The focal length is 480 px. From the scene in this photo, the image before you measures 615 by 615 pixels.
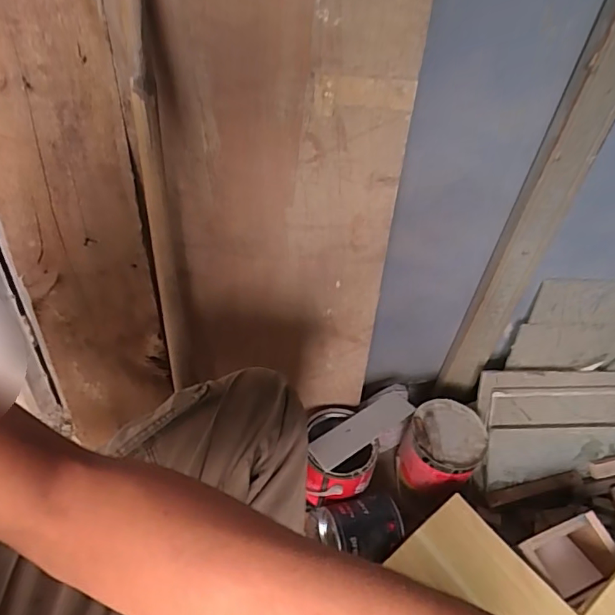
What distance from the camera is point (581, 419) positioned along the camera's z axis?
1026 millimetres

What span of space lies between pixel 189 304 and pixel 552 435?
80.6 centimetres

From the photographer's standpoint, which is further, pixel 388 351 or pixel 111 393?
pixel 388 351

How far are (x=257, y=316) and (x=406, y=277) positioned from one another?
0.999 ft

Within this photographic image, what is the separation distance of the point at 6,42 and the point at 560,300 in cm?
100.4

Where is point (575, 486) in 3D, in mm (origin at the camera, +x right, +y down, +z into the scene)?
(566, 377, 1007)

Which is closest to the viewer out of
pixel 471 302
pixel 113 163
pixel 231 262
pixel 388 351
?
pixel 113 163

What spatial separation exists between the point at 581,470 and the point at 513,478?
0.497 feet

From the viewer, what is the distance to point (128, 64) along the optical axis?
0.56m

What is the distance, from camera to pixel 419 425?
965mm

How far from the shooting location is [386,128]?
668 millimetres

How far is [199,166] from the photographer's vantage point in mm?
656

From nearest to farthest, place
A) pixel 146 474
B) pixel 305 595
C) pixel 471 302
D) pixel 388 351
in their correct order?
pixel 305 595 < pixel 146 474 < pixel 471 302 < pixel 388 351

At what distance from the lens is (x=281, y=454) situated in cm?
52.4

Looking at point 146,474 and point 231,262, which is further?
point 231,262

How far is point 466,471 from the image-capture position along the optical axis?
35.61 inches

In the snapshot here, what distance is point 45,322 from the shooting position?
2.394 ft

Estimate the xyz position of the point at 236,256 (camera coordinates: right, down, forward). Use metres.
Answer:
(-0.112, -0.080, 0.754)

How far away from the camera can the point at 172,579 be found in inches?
10.01

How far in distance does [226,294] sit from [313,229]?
18.7 cm

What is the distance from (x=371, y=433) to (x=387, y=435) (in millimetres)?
178

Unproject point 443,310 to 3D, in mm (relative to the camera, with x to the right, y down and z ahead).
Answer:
(276, 7, 970)

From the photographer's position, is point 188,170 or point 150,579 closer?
point 150,579
